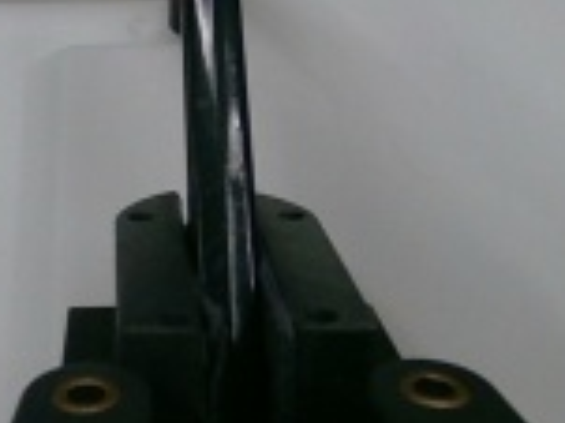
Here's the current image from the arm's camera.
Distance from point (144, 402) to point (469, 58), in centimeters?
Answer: 15 centimeters.
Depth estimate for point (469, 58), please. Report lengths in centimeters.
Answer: 20 centimeters.
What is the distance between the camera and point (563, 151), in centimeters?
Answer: 19 centimeters.
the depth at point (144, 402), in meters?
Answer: 0.07 meters.
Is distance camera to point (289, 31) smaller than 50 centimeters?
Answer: Yep.
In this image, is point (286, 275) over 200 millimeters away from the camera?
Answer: Nope.
